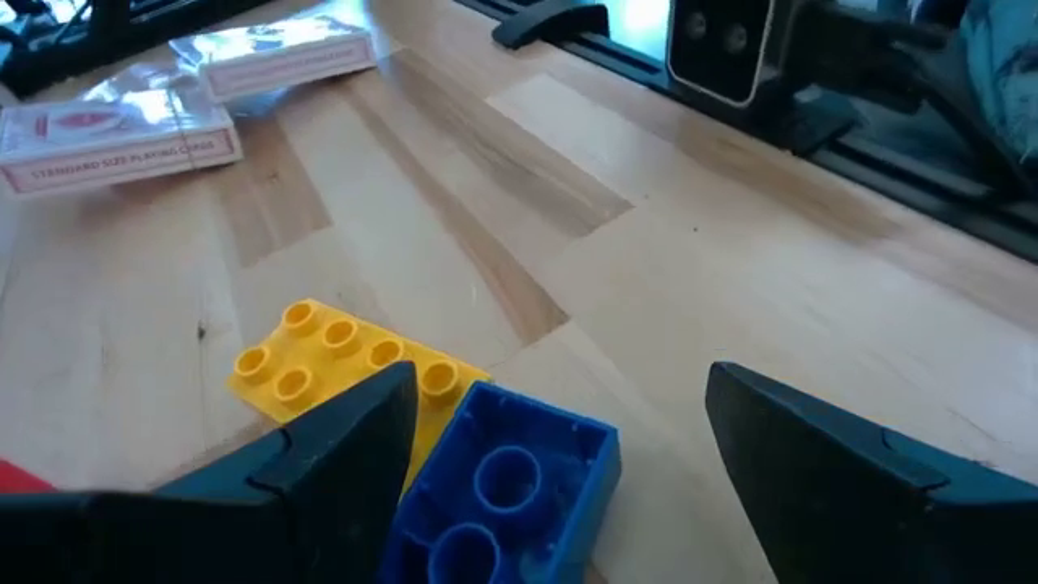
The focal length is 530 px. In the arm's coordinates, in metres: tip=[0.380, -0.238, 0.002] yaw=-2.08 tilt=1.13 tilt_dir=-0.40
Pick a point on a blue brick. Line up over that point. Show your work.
Blue brick: at (506, 485)
Where the gripper would land: (579, 419)
Gap right in the picture ≈ -0.014 m
Gap up in the picture ≈ -0.018 m
Picture right, in the arm's axes = (cos(yaw), sin(yaw)) = (cos(-2.08), sin(-2.08)) = (-0.487, -0.873)
Picture up, in the arm's axes = (-sin(yaw), cos(yaw)) = (0.873, -0.487)
Move = gap right * picture right + gap up * picture up = -0.014 * (-0.487, -0.873) + (-0.018) * (0.873, -0.487) = (-0.009, 0.021) m
New position = tip + move = (0.380, -0.238) + (-0.009, 0.021) = (0.371, -0.217) m
Distance to move = sqrt((-0.009)^2 + 0.021^2) = 0.023 m
Lined up before the move (within 0.02 m)? 0.023 >= 0.02, so no
